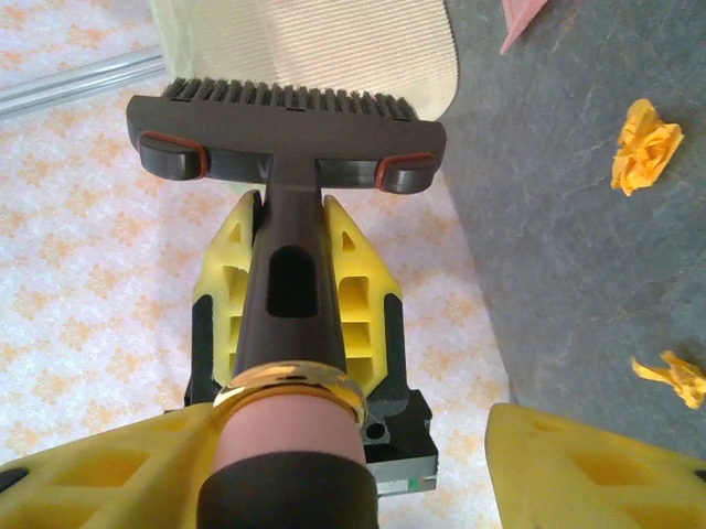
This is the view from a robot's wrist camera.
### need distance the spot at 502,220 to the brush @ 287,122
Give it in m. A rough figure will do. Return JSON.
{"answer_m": 0.38}

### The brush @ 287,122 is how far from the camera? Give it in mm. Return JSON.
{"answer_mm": 181}

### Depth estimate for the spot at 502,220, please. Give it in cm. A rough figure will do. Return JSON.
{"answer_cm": 50}

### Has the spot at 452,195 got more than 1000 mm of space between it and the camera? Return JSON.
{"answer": false}

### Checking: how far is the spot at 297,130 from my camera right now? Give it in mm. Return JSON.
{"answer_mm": 178}

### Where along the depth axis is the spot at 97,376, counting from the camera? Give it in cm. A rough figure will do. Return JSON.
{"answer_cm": 69}

